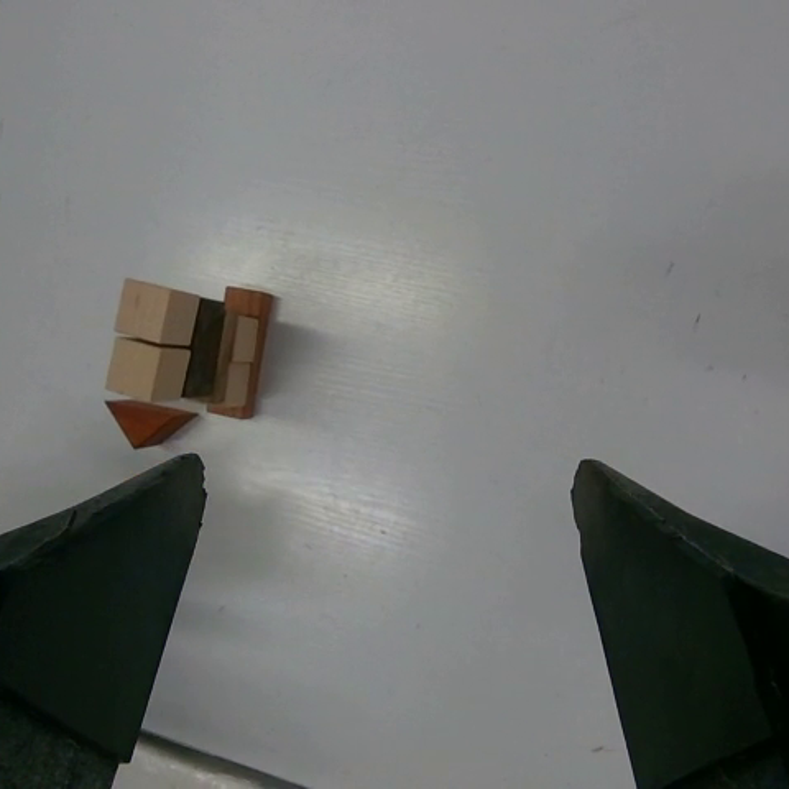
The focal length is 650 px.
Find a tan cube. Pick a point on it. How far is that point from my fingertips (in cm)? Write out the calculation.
Where the fingertips would meet: at (386, 471), depth ≈ 14.9 cm
Tan cube: at (145, 370), depth ≈ 34.4 cm
Ahead = object depth − fingertip depth = 34.4 − 14.9 = 19.5 cm
Right of the fingertips ≈ -13.6 cm
Down from the fingertips ≈ -2.9 cm
Total distance = √(ahead² + right² + down²) = √(19.5² + (-13.6)² + (-2.9)²) = 24.0 cm
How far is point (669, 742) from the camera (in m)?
0.093
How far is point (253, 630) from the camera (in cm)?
46.4
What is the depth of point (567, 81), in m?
0.406
